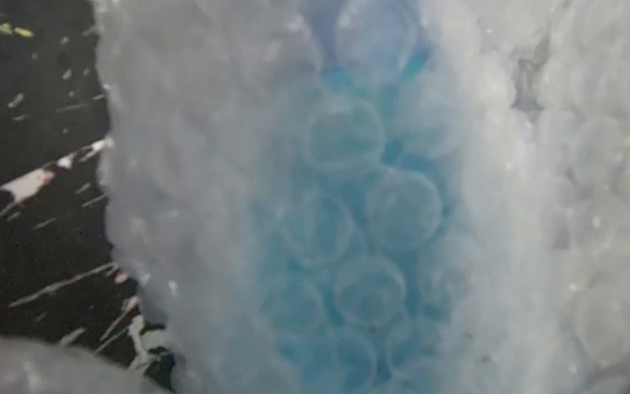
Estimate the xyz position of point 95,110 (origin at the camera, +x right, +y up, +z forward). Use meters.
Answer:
(-0.041, 0.016, 0.112)

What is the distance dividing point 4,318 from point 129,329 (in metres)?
0.02

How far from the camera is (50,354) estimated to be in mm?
113

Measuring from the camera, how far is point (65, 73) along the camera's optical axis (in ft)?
0.36

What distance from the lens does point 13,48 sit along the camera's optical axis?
10.4 cm

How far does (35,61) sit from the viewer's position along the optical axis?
0.348 ft

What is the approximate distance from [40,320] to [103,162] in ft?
0.10

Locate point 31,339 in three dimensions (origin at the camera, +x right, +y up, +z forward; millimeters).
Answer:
(-51, -24, 111)

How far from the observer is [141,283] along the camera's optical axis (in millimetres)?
119

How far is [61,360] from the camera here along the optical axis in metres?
0.11

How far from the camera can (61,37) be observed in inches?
4.24

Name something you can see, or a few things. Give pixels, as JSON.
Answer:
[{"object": "blue bottle", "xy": [349, 207]}]

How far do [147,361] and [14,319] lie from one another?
0.086 feet

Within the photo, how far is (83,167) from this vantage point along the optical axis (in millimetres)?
113
